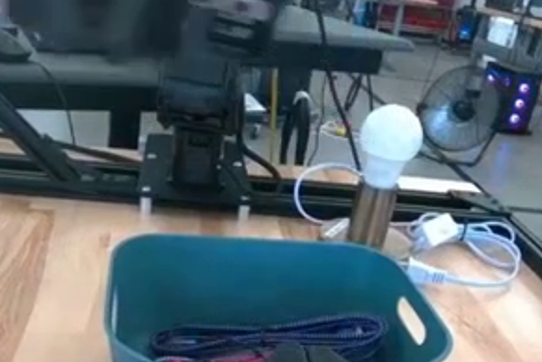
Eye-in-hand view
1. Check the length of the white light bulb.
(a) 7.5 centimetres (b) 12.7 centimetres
(a)
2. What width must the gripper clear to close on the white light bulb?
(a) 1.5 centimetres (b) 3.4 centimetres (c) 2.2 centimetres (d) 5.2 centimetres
(d)
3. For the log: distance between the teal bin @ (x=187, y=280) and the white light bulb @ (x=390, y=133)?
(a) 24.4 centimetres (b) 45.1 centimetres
(a)
